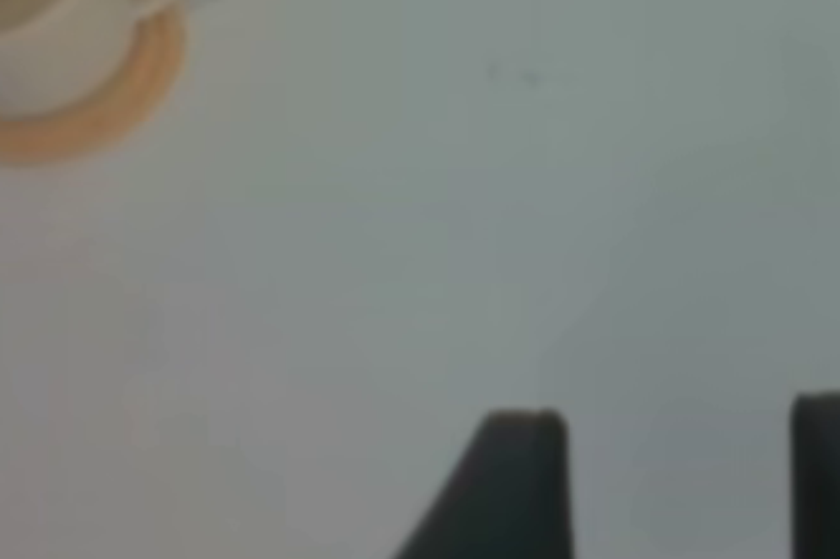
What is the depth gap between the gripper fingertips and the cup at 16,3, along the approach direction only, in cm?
35.3
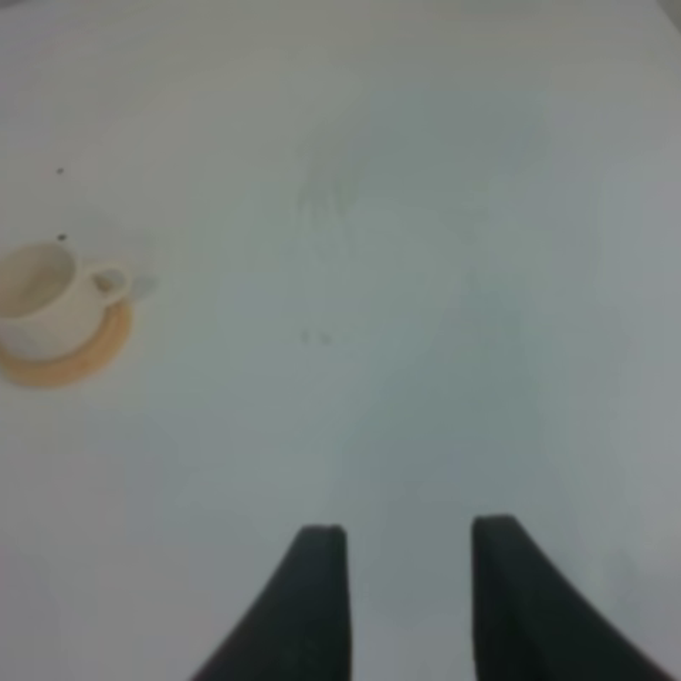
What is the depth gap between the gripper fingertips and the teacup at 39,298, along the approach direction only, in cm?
35.2
